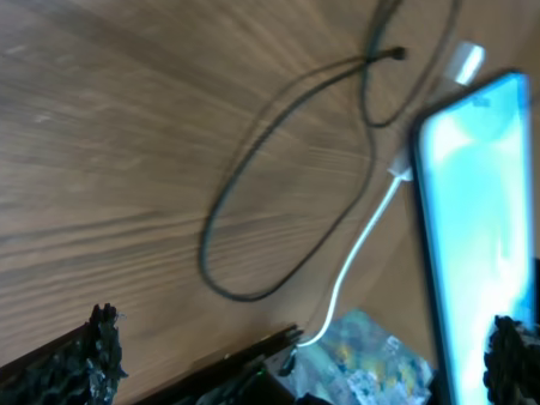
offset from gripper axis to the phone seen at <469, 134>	right: 5 cm, then up: 4 cm
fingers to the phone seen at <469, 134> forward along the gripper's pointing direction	5 cm
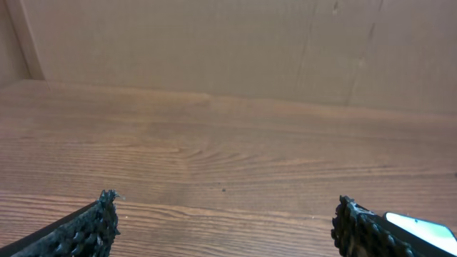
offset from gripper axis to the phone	right: 25 cm, then down: 17 cm
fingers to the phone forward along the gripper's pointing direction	13 cm
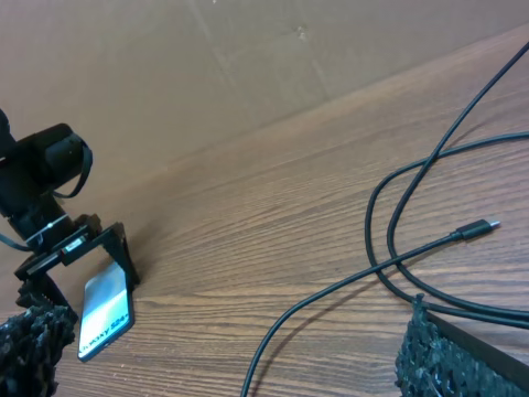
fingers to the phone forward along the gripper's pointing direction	26 cm
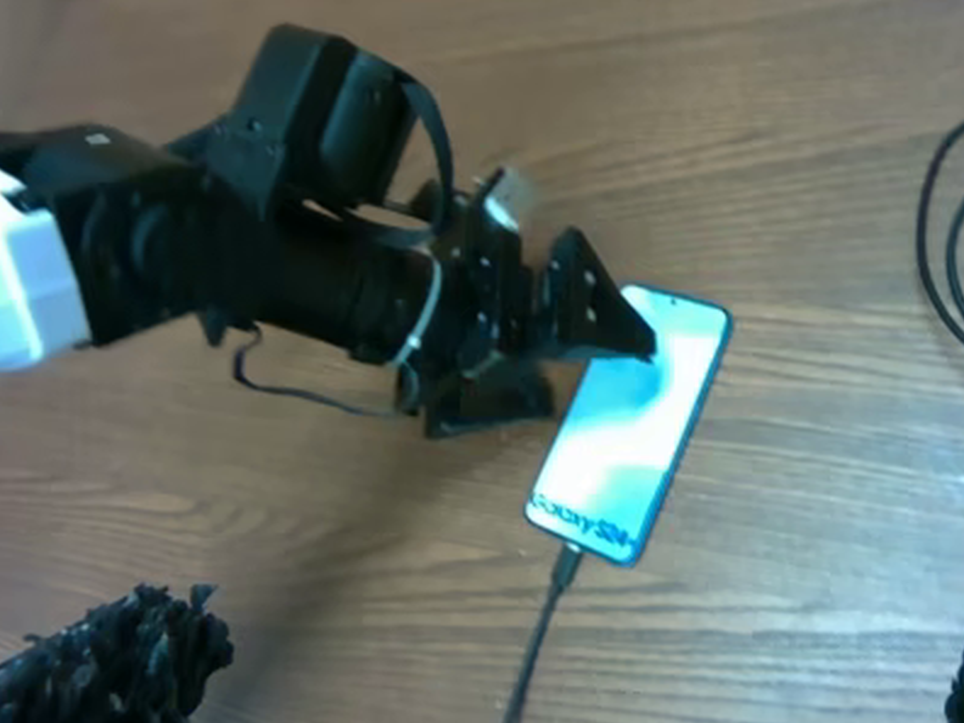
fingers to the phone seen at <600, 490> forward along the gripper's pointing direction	31 cm
